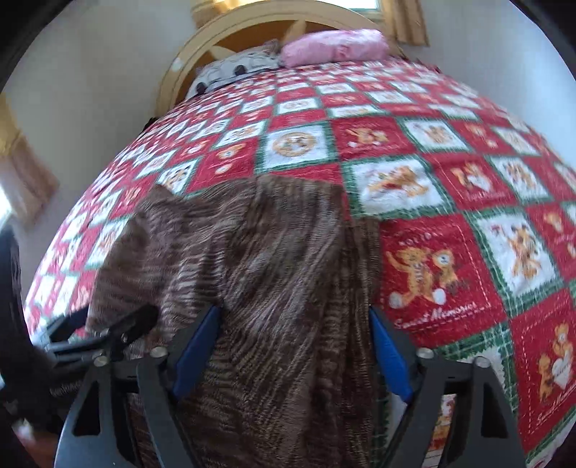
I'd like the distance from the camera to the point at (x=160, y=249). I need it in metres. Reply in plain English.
The z-distance from the camera to the point at (x=160, y=249) is 0.154 metres.

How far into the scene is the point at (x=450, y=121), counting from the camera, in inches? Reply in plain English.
In this image, the depth of the point at (x=450, y=121) is roughly 9.2 inches.

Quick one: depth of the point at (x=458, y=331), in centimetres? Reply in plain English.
The camera sees the point at (x=458, y=331) at a depth of 8.7 centimetres.

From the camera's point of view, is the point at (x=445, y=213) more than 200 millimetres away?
nope

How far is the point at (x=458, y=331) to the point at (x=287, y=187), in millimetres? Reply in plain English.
The distance separating the point at (x=458, y=331) and the point at (x=287, y=187) is roughly 138 millimetres.

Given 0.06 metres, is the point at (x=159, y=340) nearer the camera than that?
nope

